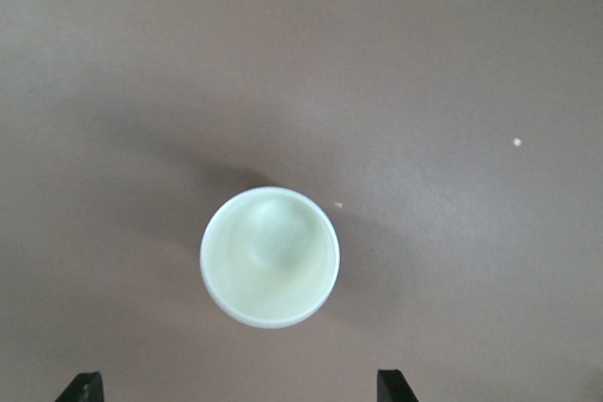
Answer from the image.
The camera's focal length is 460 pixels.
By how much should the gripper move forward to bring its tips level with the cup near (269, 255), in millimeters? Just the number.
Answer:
169
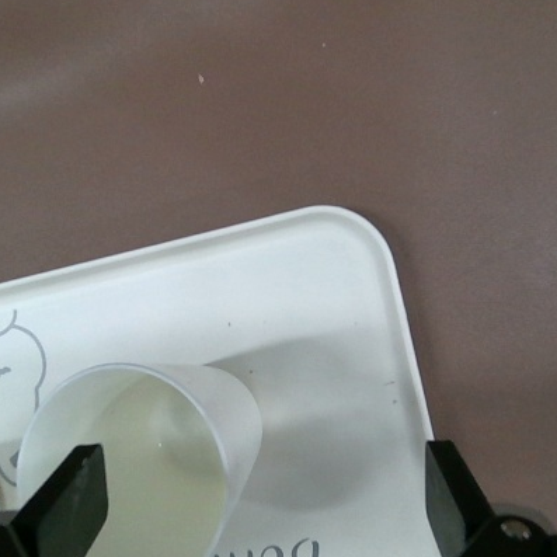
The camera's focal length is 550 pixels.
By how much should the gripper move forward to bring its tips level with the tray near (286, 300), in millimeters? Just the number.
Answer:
97
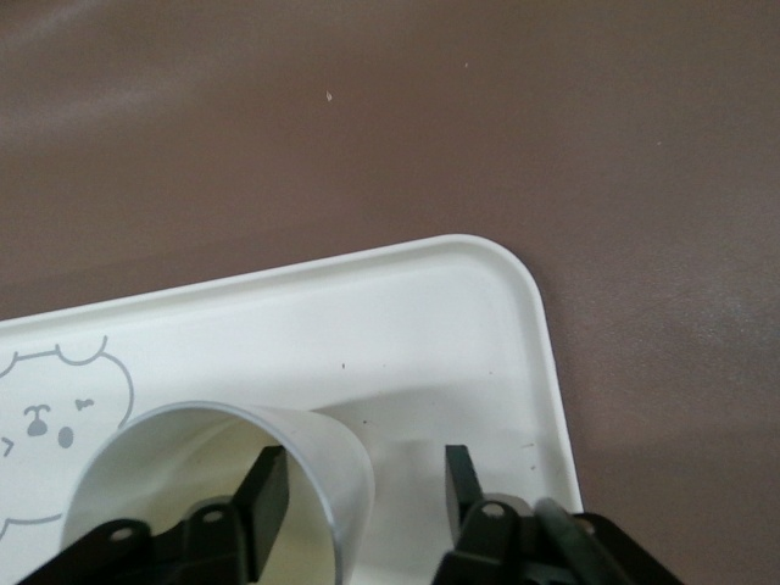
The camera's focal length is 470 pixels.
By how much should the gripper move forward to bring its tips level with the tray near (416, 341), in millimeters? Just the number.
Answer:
36
